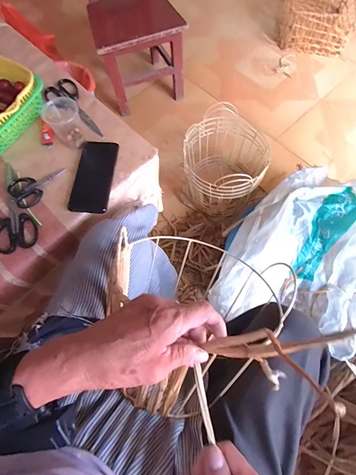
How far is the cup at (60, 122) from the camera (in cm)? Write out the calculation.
Opposite edges: (48, 101), (85, 141)
Physical size: about 11.1 cm
Size in pixels = sqrt((85 - 48)^2 + (141 - 101)^2) = 54 px
Focal length: about 280 px
Depth = focal length * physical size / size in pixels = 280 * 11.1 / 54 = 57.6 cm
